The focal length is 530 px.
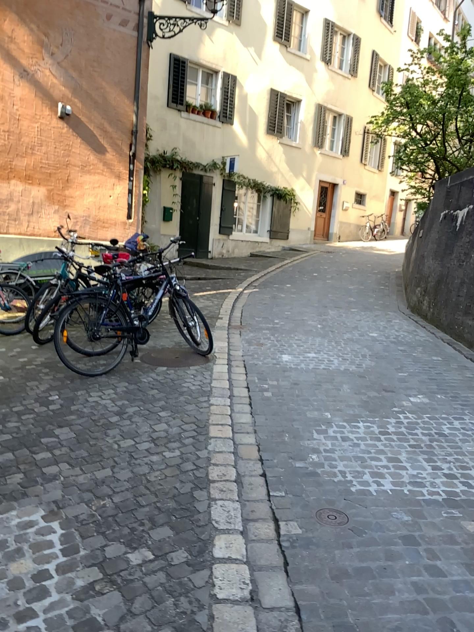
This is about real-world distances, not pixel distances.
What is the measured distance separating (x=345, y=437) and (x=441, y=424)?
31.3 inches

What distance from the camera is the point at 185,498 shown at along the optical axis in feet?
8.61

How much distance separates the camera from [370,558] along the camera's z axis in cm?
230

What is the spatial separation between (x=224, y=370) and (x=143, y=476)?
2061 mm

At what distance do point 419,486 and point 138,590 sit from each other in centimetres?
168

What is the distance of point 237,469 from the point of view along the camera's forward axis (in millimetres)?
3029

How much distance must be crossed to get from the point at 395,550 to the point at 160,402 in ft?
6.88

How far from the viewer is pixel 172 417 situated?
3691 mm

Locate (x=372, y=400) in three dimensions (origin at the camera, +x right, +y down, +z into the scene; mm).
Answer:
(1101, 701, 4328)

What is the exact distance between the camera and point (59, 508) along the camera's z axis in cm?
253

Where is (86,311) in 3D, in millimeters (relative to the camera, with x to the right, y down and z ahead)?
(-1365, -28, 4766)

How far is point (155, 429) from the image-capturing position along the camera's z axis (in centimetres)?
347

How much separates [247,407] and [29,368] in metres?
2.12

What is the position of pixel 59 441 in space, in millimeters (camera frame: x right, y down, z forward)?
(-1112, 795, 3293)

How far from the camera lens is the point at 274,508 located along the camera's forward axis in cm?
265

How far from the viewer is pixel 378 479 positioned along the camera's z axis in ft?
9.89

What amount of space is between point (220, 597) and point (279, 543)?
48 cm

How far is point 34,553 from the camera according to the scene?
7.21ft
